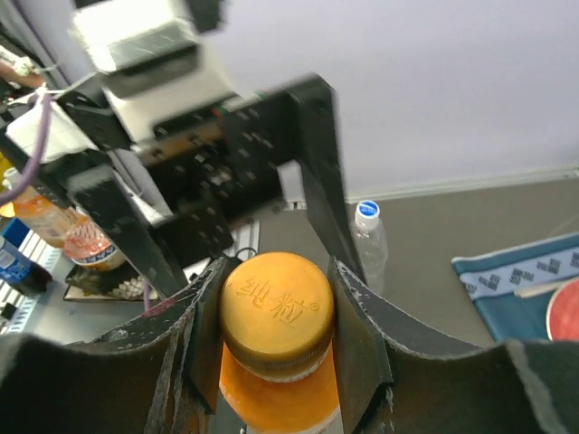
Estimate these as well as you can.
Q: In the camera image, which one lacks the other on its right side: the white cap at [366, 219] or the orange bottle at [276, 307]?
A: The white cap.
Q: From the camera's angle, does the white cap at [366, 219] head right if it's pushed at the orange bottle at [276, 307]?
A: No.
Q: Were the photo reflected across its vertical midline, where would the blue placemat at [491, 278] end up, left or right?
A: Left.
